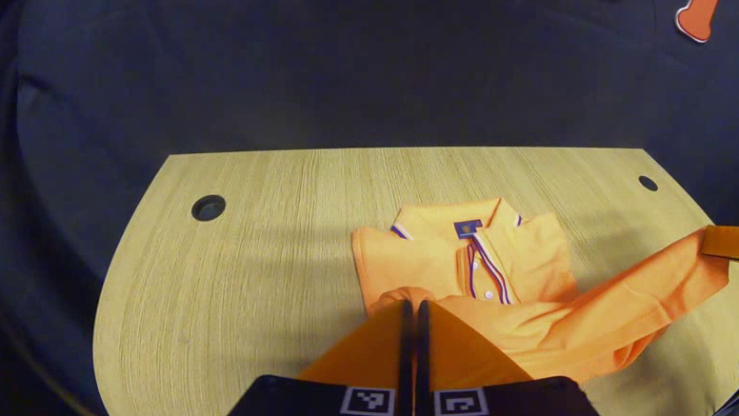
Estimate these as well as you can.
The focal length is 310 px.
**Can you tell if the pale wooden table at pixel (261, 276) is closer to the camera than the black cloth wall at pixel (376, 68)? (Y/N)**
Y

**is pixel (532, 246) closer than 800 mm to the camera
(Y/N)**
Y

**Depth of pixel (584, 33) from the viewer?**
316 mm from the camera.

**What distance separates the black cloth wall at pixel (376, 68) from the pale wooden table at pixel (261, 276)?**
approx 349 mm

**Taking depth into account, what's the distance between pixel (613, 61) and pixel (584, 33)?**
The distance is about 92 mm.

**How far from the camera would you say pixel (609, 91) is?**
Pixel (609, 91) sits about 405 mm away.

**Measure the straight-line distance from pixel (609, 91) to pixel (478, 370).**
approx 610 mm

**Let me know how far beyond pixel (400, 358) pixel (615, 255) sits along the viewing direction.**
Around 235 mm deeper.

